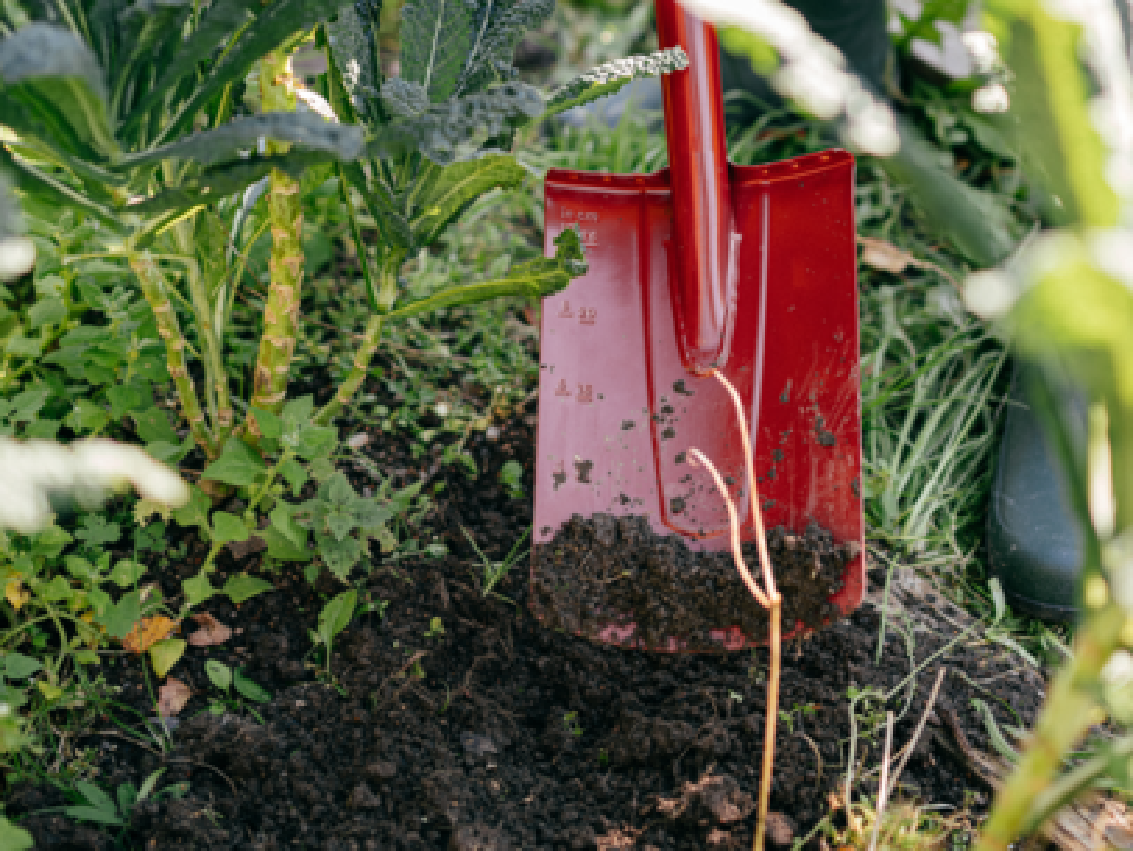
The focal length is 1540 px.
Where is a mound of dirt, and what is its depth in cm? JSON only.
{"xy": [473, 760], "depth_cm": 75.7}
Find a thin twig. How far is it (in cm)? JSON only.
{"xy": [774, 676], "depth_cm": 67.1}
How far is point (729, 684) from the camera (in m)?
0.796
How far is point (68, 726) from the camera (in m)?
0.753
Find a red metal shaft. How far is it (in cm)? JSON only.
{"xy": [696, 82], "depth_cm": 88.2}
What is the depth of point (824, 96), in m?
0.526
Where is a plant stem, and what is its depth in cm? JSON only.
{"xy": [280, 255], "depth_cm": 77.5}
